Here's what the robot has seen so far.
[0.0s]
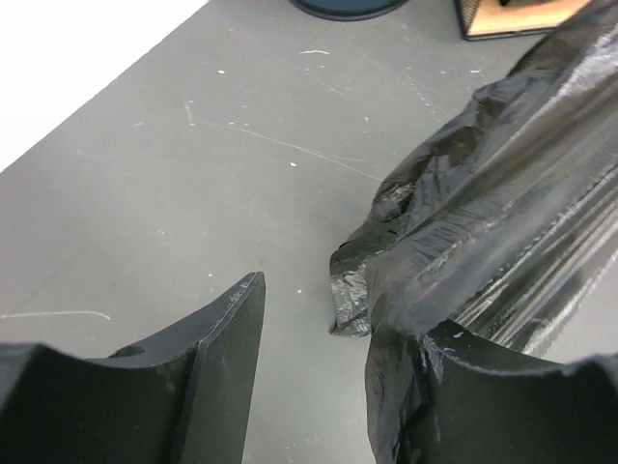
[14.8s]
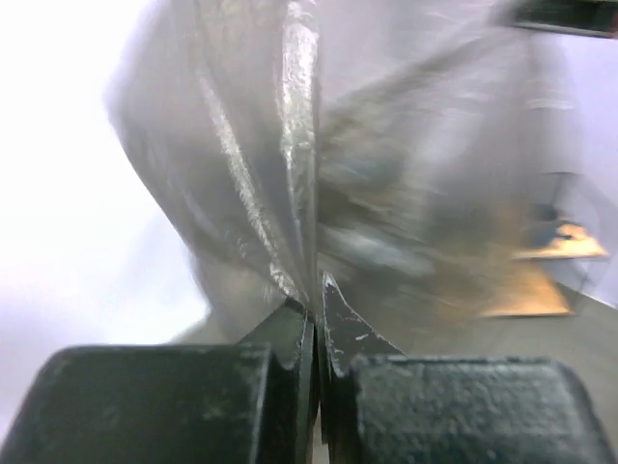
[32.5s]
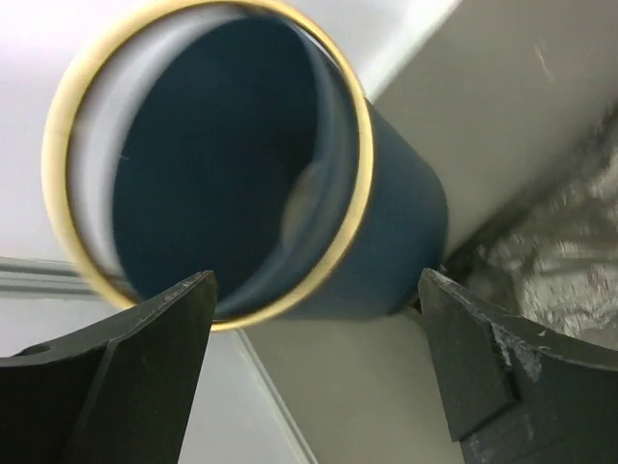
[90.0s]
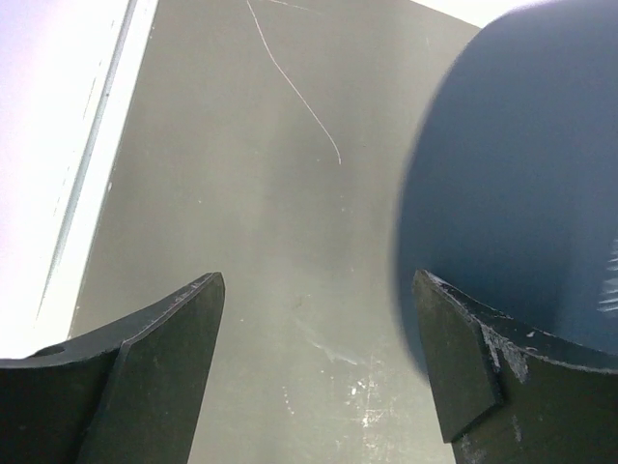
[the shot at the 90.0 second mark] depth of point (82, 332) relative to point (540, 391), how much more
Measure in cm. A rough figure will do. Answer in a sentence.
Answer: The depth of point (82, 332) exceeds that of point (540, 391) by 27 cm.
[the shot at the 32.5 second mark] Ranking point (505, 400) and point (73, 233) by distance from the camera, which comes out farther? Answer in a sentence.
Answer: Ranking point (505, 400) and point (73, 233) by depth, the farther comes out as point (73, 233).
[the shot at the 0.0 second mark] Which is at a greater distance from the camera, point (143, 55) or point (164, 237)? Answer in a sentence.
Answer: Of point (143, 55) and point (164, 237), the one farther from the camera is point (143, 55).
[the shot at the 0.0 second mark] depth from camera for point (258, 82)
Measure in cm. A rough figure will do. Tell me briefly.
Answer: The range from the camera to point (258, 82) is 52 cm.
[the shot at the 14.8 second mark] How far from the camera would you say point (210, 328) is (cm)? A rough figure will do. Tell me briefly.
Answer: The distance from the camera to point (210, 328) is 77 cm.
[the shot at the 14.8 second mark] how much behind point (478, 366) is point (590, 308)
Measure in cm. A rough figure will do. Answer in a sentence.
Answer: Measured from the camera, point (590, 308) sits behind point (478, 366) by 75 cm.
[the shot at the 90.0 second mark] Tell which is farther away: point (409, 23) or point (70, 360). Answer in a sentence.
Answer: Comparing how far point (409, 23) and point (70, 360) are from the camera, the farther is point (409, 23).
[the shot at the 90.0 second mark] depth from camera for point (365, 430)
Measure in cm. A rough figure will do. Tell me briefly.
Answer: From the lens, point (365, 430) is about 39 cm away.
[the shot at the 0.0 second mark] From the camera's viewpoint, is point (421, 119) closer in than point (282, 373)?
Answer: No
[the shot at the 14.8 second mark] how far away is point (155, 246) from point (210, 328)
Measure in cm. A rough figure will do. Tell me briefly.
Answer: distance from point (210, 328) to point (155, 246) is roughly 20 cm
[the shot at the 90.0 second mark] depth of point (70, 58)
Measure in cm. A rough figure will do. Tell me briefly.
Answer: Point (70, 58) has a depth from the camera of 37 cm.
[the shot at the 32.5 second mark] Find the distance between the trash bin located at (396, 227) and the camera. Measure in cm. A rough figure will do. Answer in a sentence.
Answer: The photo places the trash bin located at (396, 227) at a depth of 30 cm.
